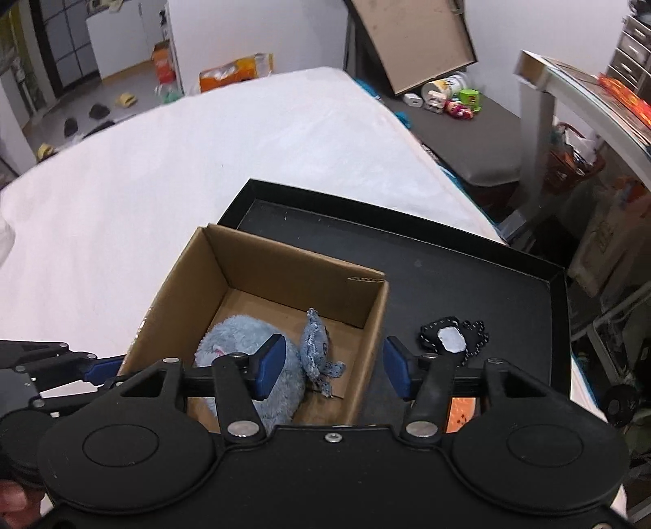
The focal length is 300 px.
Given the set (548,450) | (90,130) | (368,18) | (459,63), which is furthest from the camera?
(90,130)

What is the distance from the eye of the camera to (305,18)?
1.15 metres

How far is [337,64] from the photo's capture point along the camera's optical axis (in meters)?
1.47

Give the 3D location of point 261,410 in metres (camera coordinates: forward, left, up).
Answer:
(0.188, 0.049, -0.097)

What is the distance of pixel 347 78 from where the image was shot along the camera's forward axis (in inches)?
23.21

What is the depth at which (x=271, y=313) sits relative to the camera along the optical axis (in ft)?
0.93

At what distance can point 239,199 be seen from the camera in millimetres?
342

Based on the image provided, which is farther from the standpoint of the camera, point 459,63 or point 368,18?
point 459,63

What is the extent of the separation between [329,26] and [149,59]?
1.68 m

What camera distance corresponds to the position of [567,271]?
0.54 m

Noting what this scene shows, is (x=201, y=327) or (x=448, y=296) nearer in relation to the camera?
(x=201, y=327)

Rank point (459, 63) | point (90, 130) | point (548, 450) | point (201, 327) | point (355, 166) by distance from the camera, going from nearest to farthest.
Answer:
1. point (548, 450)
2. point (201, 327)
3. point (355, 166)
4. point (459, 63)
5. point (90, 130)

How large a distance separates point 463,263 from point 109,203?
1.721ft

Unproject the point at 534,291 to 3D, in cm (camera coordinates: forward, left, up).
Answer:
(32.1, -25.5, -2.7)

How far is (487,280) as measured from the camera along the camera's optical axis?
1.071 feet

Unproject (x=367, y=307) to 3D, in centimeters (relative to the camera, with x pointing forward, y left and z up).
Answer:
(24.7, -2.8, -3.1)

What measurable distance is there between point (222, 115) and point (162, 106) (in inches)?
7.70

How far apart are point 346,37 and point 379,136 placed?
1388mm

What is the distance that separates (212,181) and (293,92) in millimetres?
300

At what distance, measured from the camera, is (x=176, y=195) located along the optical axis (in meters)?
0.39

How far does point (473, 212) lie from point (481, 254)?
72 millimetres

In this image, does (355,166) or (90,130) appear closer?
(355,166)

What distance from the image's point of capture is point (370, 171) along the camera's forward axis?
1.382 ft
